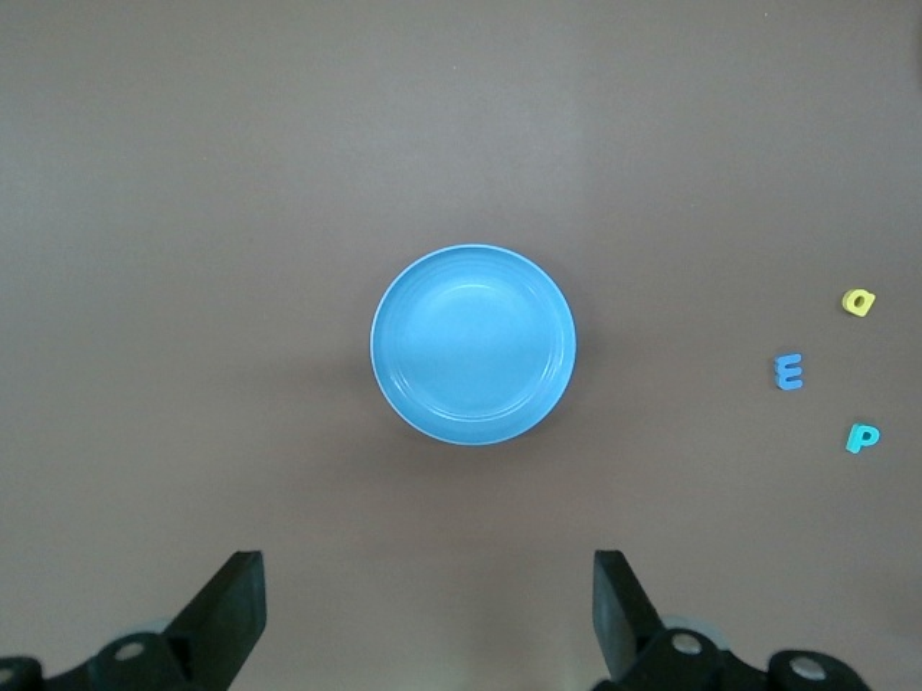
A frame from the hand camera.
> Would you say the blue plate at 473,346 is wider than 4.6 inches? True or false?
true
